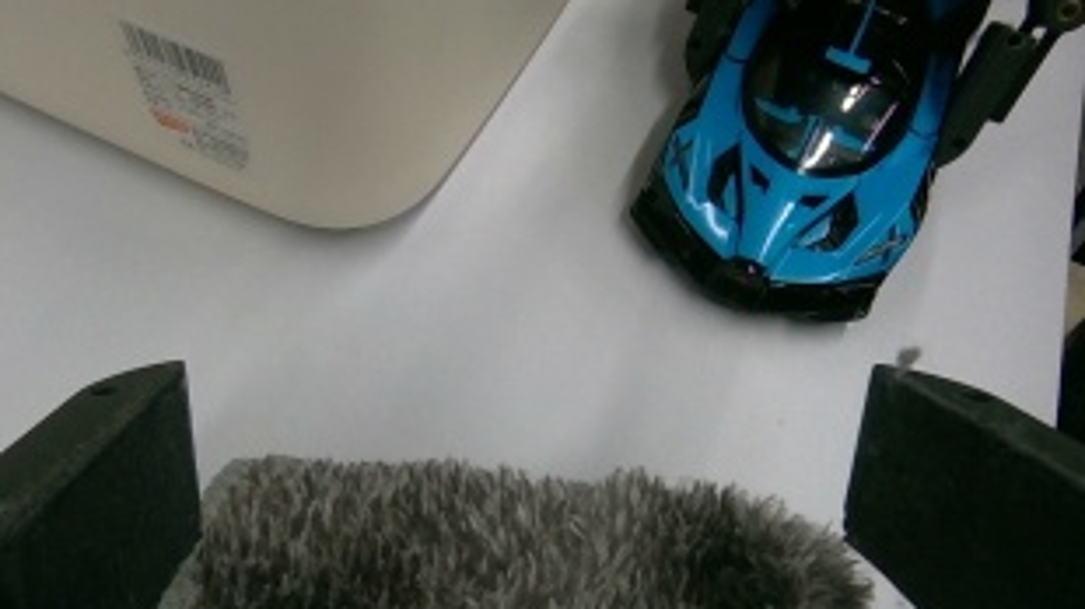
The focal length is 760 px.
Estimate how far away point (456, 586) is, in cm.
12.7
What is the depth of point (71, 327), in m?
0.195
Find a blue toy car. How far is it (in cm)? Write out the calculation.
Pixel: (782, 201)
Edges: (686, 55), (937, 143)
Apparent span = √((937 - 686)² + (143 - 55)²) = 266 px
True span ≈ 7.3 cm
Depth = focal length × true span / apparent span = 760 × 7.3 / 266 = 20.9 cm
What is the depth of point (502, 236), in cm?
21.4
